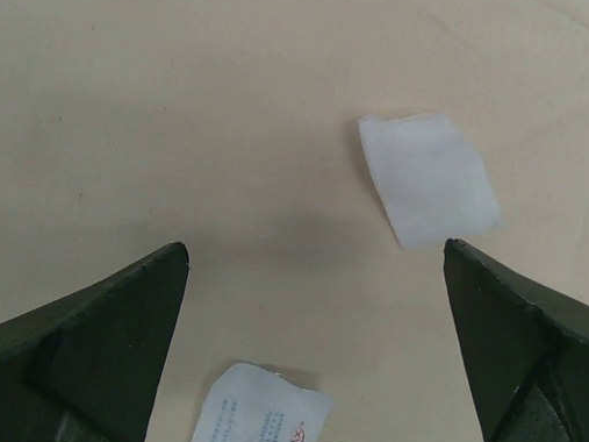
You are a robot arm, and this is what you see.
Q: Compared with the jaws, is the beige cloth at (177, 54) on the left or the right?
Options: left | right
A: left
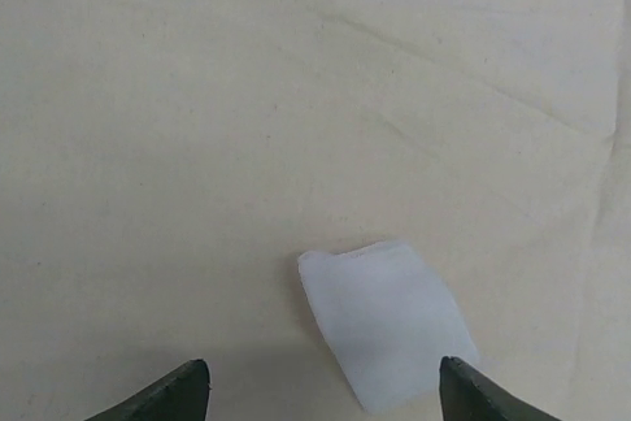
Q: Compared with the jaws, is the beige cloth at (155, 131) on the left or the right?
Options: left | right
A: left
